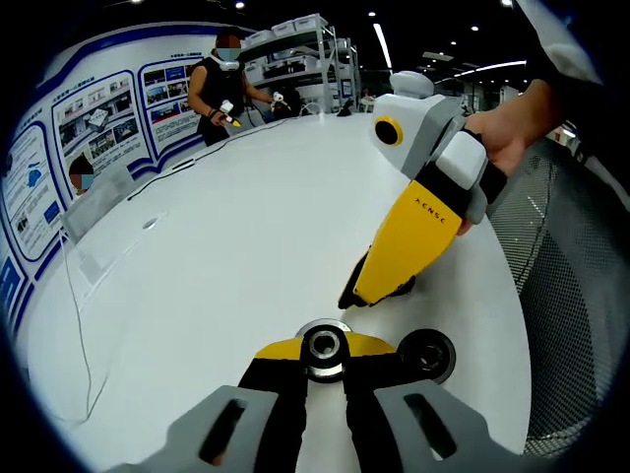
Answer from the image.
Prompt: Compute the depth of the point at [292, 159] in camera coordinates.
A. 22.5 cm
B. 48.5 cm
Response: B.

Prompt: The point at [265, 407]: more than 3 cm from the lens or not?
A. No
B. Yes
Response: B.

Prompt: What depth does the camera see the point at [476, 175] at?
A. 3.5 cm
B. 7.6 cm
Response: B.

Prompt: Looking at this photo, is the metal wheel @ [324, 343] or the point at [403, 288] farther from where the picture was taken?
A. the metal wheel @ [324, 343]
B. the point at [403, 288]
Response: B.

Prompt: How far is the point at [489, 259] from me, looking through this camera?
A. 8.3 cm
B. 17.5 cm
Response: B.

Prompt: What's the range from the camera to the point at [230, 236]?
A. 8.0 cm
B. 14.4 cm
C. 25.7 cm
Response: C.

